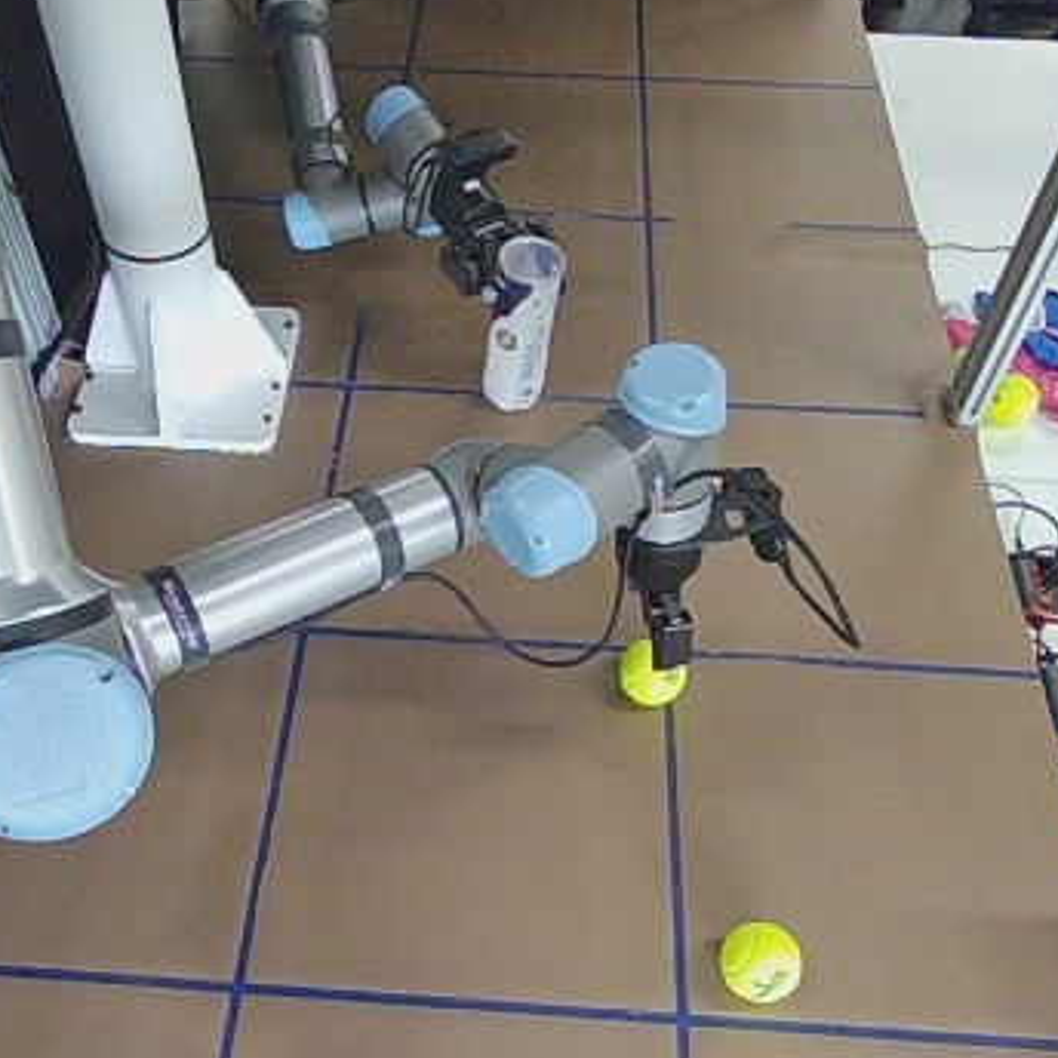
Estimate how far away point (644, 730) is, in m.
1.18
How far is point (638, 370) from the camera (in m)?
0.81
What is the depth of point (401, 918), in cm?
106.2
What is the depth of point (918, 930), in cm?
105.7
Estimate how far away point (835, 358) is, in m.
1.51
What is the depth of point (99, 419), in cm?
141.9
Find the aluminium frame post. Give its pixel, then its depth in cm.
(1019, 296), 128.2 cm
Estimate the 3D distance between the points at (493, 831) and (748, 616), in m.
0.39
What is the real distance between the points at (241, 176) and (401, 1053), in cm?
137.2
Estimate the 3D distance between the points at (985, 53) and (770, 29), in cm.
46.7
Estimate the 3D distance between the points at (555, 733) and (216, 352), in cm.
65.3
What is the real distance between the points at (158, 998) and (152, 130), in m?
0.86
